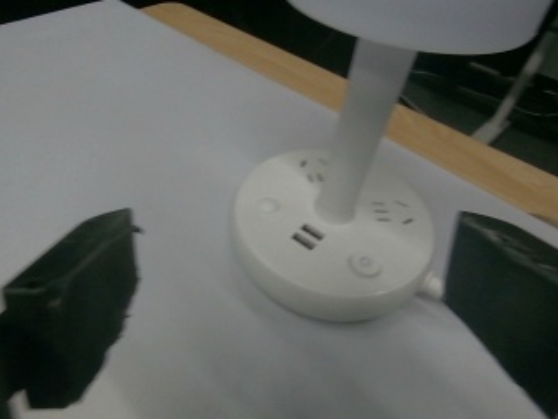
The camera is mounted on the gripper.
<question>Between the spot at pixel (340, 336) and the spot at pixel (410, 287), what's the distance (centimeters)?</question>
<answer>4.4</answer>
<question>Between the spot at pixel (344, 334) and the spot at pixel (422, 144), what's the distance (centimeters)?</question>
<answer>23.7</answer>
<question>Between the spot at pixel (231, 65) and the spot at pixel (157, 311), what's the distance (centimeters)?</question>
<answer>28.4</answer>
